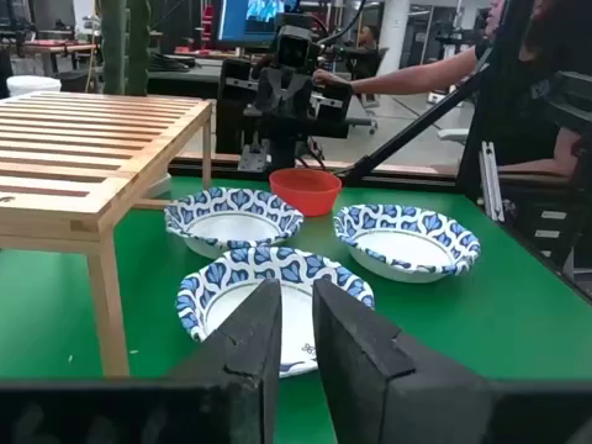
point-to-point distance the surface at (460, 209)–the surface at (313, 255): 41.9cm
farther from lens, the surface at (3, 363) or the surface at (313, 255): the surface at (313, 255)
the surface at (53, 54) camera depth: 407.2cm
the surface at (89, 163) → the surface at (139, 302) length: 18.2cm
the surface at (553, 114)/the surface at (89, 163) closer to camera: the surface at (89, 163)
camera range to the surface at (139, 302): 40.9cm
